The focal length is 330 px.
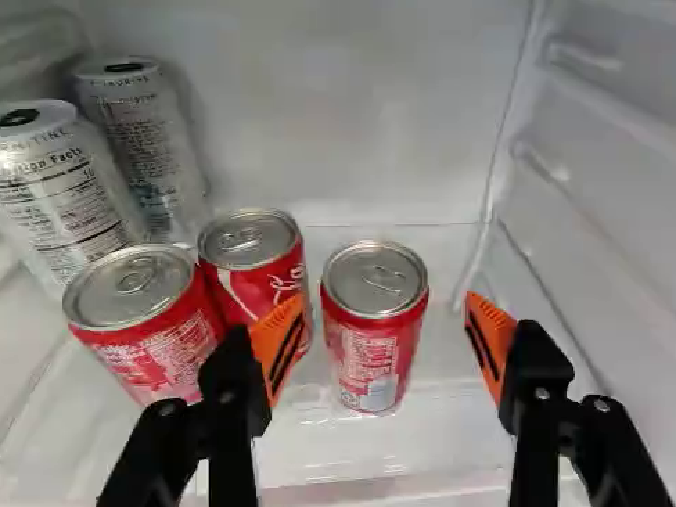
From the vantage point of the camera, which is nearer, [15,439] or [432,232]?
[15,439]

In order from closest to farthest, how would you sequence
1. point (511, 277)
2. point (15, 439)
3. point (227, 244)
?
point (227, 244)
point (15, 439)
point (511, 277)

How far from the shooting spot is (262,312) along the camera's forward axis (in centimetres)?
19.6

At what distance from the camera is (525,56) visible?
280mm

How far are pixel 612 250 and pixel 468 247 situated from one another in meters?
0.205

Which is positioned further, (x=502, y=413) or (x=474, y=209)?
(x=474, y=209)

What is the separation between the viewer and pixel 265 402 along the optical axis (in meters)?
0.138

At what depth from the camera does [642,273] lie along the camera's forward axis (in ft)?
0.584

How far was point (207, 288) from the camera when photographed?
0.607 ft

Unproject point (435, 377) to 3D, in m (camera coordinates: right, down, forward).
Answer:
(0.121, 0.153, 0.397)

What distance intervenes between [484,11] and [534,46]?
0.189 feet

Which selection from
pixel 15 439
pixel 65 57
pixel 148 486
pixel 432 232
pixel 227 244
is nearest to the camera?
pixel 148 486

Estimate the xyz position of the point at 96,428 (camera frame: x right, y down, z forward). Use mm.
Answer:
(-177, 130, 271)

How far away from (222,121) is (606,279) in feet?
1.130

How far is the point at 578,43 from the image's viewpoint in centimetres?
22.6

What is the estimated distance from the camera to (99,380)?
0.286m

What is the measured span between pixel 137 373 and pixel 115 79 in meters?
0.200

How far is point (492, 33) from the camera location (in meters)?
0.274

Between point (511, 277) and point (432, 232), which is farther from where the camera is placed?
point (432, 232)

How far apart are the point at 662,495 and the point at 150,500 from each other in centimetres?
14.1

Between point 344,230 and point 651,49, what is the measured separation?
302mm

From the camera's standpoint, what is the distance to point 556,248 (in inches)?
10.26

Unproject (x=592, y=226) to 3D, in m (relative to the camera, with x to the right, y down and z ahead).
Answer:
(0.187, -0.020, 0.218)
